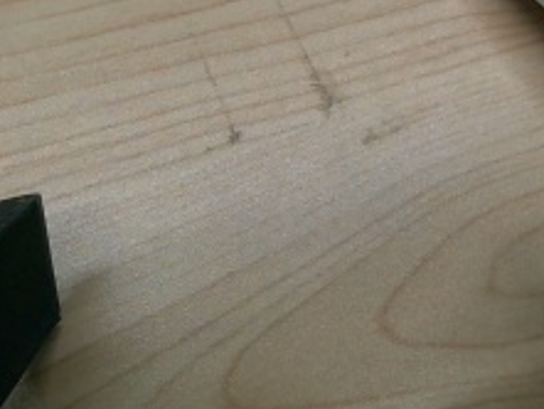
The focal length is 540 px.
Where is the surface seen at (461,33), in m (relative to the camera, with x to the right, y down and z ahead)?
(0.044, -0.039, 0.124)

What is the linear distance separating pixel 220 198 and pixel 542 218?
63 mm

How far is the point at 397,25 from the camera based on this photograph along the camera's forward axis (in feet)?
0.41

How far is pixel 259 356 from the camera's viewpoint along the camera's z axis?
9.3 cm

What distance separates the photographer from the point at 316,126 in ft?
0.37

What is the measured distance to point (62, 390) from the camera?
0.09 meters

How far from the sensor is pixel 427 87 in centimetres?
11.7

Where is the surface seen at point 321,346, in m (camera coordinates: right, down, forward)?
(0.009, 0.025, 0.094)

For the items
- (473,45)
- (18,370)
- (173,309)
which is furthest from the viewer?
(473,45)

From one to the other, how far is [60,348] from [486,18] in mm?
116

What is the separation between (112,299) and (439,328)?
59 mm

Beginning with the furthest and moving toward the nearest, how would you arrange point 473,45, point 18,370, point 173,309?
1. point 473,45
2. point 173,309
3. point 18,370

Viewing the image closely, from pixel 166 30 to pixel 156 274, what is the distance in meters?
0.06

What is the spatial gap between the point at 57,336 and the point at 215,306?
2.8 centimetres

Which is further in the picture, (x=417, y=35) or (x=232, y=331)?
(x=417, y=35)

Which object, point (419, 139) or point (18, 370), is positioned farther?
point (419, 139)

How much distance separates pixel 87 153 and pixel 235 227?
3.5 centimetres

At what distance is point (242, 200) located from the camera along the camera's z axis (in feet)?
0.35

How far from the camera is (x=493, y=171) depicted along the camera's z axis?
10.9 cm

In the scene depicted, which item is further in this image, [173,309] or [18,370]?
[173,309]

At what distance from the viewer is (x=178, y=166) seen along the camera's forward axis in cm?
10.9

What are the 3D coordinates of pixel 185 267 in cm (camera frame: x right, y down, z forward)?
(-1.6, 1.2, 10.0)

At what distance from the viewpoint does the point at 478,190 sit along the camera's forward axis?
0.11 meters
